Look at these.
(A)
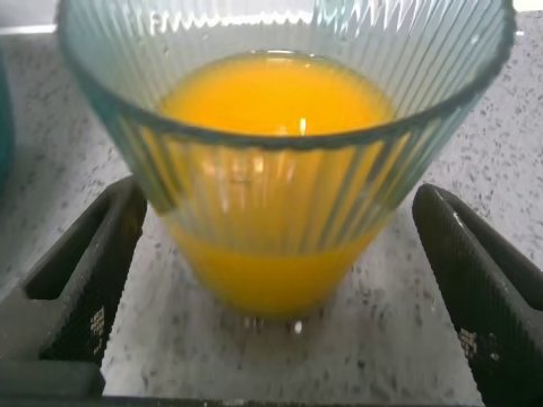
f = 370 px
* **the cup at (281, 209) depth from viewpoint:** 6.5 cm.
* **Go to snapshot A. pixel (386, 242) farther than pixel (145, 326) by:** 2.4 cm.
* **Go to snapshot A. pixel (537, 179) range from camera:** 18.4 cm.
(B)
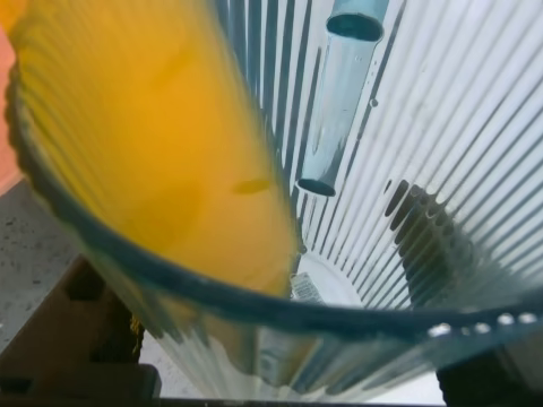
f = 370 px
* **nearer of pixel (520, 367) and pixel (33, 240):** Pixel (520, 367).
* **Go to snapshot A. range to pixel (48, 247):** 15.4 cm.
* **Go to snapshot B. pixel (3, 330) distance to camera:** 15.5 cm.
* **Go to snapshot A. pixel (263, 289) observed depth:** 10.7 cm.
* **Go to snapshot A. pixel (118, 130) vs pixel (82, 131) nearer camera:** Pixel (118, 130).
